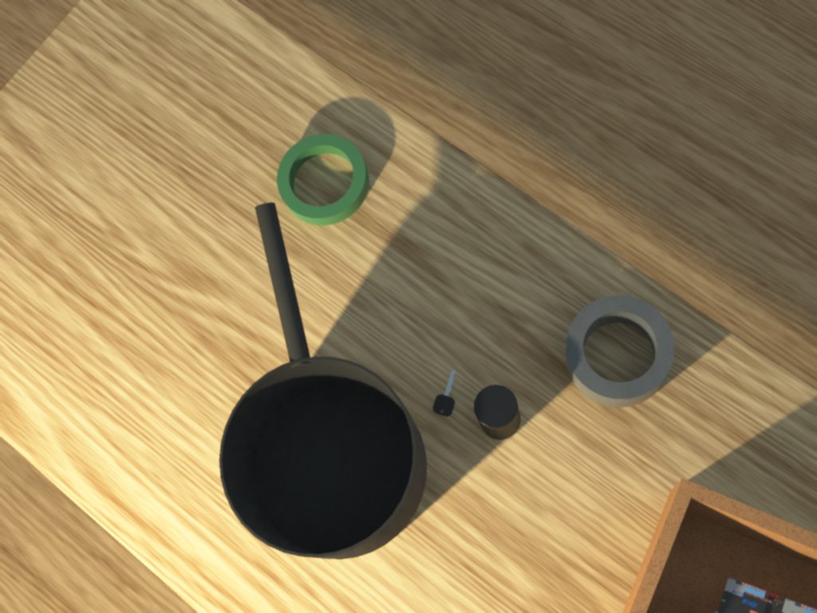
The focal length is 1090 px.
What's the camera depth reading for the cylinder at column 497, row 412 (meters)?
Answer:
1.11 metres
Tell me how far into the scene the point at column 17, row 575 sits, measured from the camera. Report lengths in meters.
Answer:
2.05 metres
Could you check if the key at column 445, row 399 is closer to the camera than 2 metres? True or false?
Answer:
true
Which has the larger distance to the camera, the point at column 8, row 474 or the pot at column 318, row 444?
Answer:
the point at column 8, row 474
Tell me how far into the scene the point at column 543, row 184 sits, measured from the camera. Report lengths in meters.
Answer:
2.11 metres
what depth is the point at column 321, row 420 at
Report lengths in meters.
Answer:
1.21 metres
Tell me if the point at column 330, row 416 is nearer to the camera than 0.7 metres. True or false?
Answer:
false
